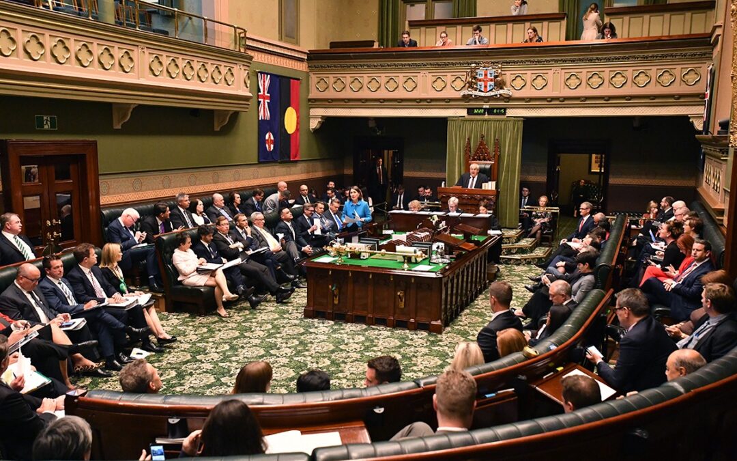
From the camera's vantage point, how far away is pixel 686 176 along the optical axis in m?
15.7

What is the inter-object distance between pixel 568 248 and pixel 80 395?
24.4 ft

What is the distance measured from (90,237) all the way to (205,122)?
12.3 ft

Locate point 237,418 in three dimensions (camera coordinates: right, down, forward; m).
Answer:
(-0.61, 0.87, 2.87)

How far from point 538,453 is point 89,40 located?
8780mm

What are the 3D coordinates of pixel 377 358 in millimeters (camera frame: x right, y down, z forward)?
(58, 877, 4227)

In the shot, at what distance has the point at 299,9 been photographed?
599 inches

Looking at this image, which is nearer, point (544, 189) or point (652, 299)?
point (652, 299)

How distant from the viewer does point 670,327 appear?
18.5 ft

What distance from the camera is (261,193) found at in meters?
12.1

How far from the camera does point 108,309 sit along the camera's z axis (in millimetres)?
6586

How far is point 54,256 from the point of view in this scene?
6344 mm

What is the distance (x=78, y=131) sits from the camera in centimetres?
996

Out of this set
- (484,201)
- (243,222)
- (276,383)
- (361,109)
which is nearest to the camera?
(276,383)

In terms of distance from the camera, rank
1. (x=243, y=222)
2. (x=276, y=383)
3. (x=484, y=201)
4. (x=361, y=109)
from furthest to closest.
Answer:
(x=361, y=109), (x=484, y=201), (x=243, y=222), (x=276, y=383)

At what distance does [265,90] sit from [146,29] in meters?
4.19

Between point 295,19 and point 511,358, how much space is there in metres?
12.9

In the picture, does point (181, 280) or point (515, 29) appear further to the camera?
point (515, 29)

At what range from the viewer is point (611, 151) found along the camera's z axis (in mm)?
16375

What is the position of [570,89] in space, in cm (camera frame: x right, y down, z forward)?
(457, -318, 1400)

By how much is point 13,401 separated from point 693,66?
44.4 feet

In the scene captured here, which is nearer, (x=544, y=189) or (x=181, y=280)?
(x=181, y=280)

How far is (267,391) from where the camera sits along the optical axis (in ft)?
13.1
